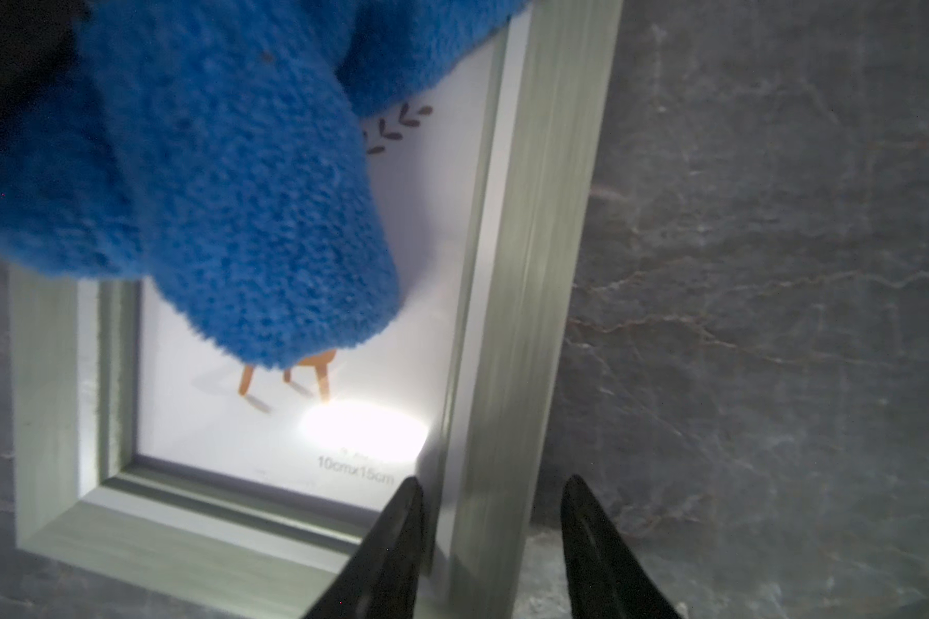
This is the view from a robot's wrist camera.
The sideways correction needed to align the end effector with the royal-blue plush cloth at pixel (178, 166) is 5.6 cm to the left.
